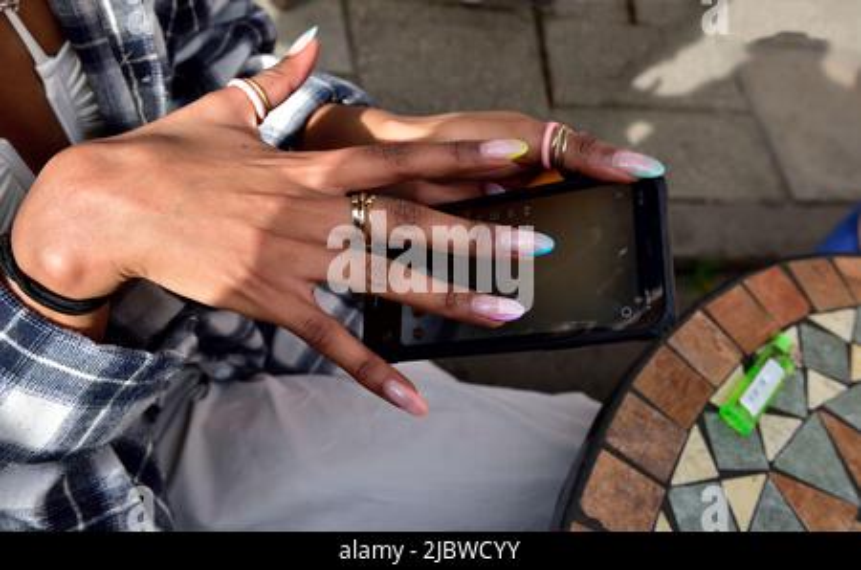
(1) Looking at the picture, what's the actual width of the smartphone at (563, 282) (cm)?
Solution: 7.2 cm
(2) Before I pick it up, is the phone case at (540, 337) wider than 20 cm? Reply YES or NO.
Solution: NO
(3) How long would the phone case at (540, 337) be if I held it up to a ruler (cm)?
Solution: 14.1 cm
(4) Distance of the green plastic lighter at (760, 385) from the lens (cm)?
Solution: 63.1 cm
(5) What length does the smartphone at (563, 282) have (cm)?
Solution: 14.1 cm
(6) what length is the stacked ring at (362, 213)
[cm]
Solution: 2.3 cm
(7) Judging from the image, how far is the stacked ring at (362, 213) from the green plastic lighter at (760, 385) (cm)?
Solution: 25.5 cm
